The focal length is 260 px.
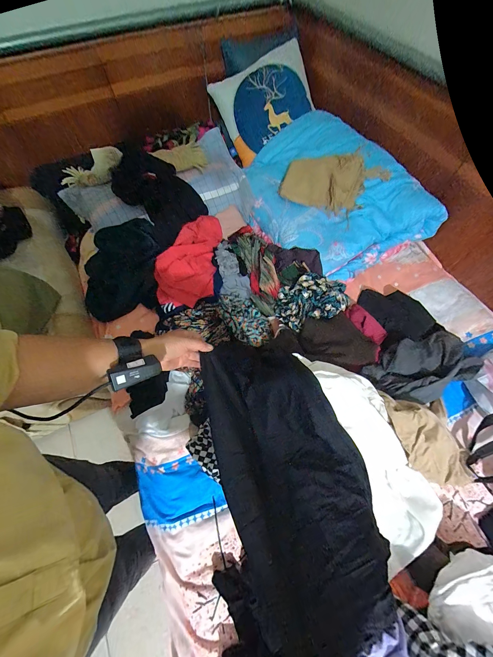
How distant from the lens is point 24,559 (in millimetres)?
201

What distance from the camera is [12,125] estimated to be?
2.846ft

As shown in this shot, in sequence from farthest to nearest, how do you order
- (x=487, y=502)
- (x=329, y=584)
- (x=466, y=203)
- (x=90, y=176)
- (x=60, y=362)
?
(x=90, y=176) > (x=466, y=203) > (x=487, y=502) > (x=329, y=584) > (x=60, y=362)

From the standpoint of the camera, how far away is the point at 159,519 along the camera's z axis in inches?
25.20

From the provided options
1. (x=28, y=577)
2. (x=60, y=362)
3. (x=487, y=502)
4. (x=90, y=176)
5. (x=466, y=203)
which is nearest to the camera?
(x=28, y=577)

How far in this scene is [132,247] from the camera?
0.910 m

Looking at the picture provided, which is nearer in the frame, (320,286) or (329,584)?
(329,584)

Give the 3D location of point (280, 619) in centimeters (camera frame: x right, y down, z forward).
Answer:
(6.0, 50.9, 45.2)

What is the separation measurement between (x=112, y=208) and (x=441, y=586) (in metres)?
1.371

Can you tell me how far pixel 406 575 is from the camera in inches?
21.66

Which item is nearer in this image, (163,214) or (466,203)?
(466,203)

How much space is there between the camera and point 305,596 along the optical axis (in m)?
0.447

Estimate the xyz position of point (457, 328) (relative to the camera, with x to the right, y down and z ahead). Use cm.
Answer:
(63.9, -0.1, 78.1)

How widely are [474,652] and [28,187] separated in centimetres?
177.0

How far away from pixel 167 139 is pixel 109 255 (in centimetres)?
47.6

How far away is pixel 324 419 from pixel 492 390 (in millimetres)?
412

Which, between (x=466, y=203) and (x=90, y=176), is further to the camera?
(x=90, y=176)

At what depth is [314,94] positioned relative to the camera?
952 millimetres

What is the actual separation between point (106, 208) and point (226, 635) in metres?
1.256

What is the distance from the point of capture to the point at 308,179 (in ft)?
2.674

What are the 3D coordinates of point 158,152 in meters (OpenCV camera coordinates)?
(-0.317, -0.636, 0.932)

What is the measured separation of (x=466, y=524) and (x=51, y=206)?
1633 millimetres

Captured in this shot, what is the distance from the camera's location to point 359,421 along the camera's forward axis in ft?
1.852
